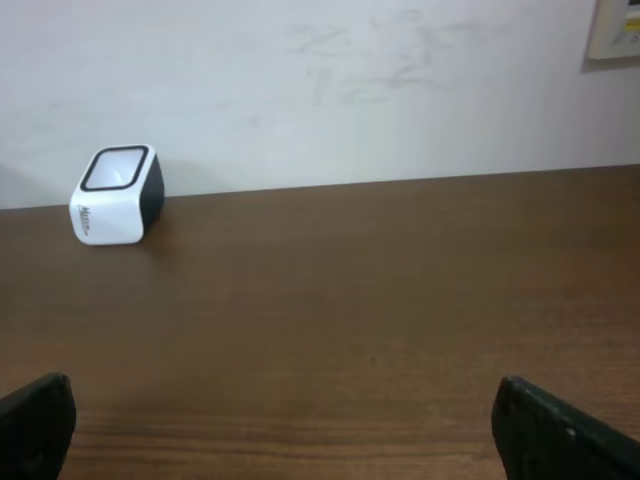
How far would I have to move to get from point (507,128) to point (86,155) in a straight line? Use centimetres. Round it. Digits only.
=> 59
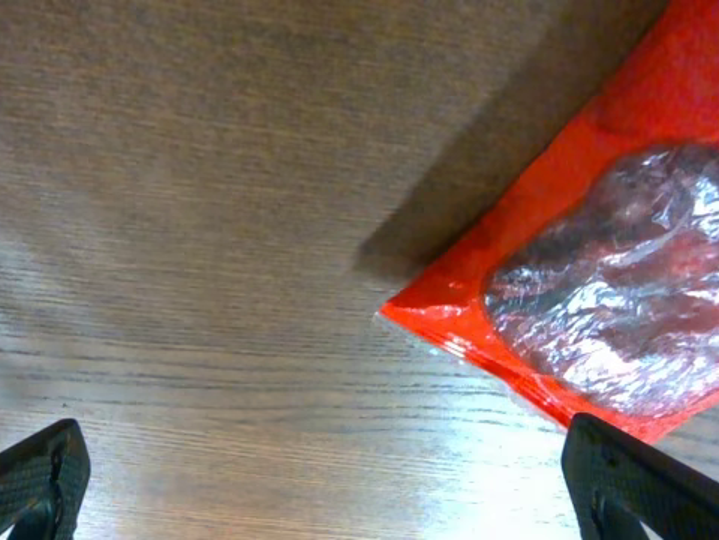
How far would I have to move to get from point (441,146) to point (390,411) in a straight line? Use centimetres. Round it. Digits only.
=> 11
